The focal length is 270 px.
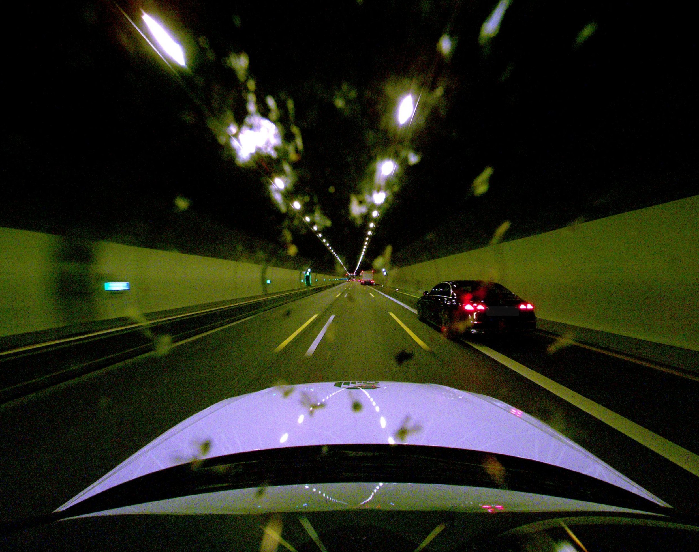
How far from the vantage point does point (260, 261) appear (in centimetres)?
2822

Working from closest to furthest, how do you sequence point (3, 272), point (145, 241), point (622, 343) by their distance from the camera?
1. point (622, 343)
2. point (3, 272)
3. point (145, 241)

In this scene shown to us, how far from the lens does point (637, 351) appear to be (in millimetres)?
5327

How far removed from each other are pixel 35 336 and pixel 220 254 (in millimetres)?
12942

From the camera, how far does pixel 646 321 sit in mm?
6146

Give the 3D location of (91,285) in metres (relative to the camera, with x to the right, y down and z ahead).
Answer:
(-9.79, 0.35, 10.56)

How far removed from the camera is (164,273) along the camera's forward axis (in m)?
14.5

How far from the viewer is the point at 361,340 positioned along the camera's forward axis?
6751 mm

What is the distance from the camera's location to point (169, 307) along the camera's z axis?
1391 cm

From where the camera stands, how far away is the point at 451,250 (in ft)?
59.7

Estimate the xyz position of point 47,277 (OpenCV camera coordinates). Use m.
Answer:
(-9.82, 0.06, 9.09)

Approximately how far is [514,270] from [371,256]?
48577 mm

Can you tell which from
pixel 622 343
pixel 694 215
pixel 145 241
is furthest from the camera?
pixel 145 241

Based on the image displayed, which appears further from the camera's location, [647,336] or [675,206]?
[647,336]

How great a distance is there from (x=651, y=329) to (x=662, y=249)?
1.77 m

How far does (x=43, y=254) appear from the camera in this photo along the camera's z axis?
8952mm

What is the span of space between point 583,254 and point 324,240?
1399 inches

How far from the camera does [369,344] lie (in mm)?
6276

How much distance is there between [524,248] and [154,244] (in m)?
16.6

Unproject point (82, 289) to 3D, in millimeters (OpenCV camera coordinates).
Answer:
(-9763, 470, 10187)

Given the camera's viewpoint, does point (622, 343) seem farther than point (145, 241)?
No

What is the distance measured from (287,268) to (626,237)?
36.4 metres

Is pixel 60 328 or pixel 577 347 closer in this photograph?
pixel 577 347
